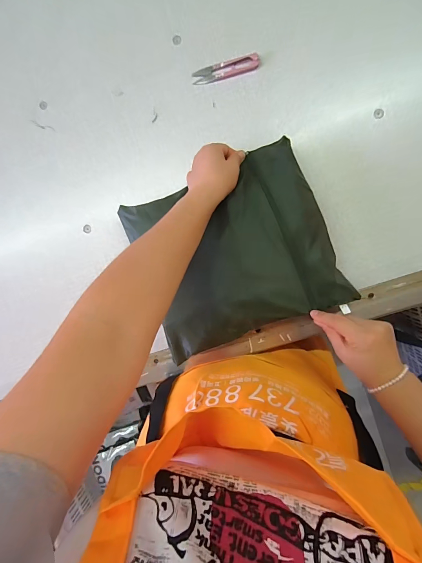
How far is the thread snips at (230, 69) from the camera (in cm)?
44.5
